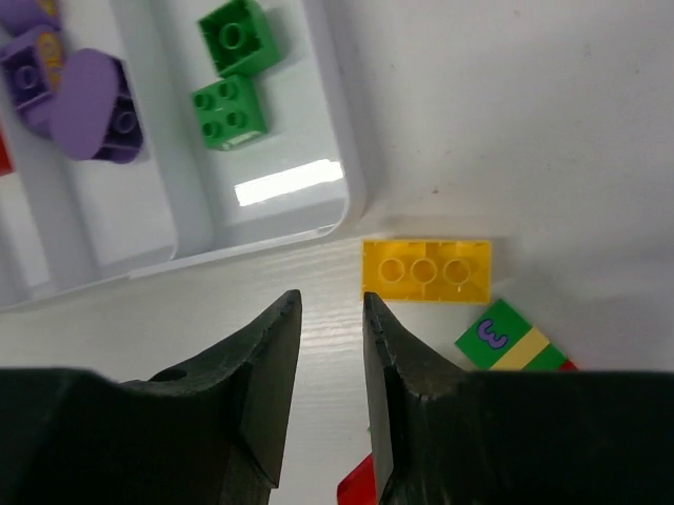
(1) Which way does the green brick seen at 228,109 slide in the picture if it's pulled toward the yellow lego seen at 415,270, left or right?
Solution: right
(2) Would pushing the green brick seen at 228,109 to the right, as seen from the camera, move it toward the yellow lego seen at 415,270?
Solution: yes
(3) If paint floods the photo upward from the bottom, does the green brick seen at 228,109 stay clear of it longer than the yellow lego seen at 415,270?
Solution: yes
